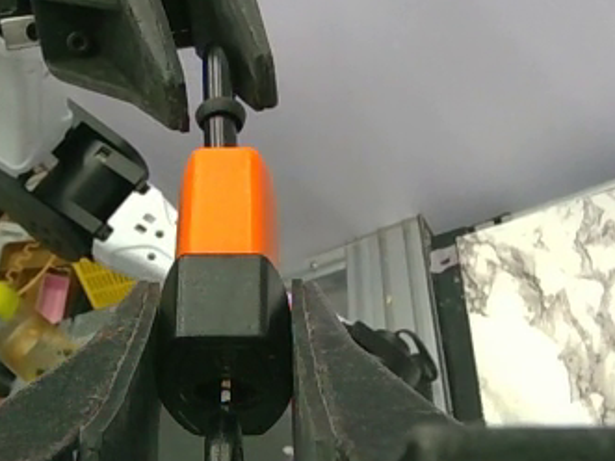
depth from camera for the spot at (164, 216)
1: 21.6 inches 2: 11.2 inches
1
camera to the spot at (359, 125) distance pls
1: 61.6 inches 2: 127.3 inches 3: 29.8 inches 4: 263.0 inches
3
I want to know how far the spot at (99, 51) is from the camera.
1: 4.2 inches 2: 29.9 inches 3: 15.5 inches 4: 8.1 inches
4
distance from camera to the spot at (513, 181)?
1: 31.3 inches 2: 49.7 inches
1
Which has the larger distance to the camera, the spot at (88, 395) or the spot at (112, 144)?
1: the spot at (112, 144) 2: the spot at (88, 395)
1
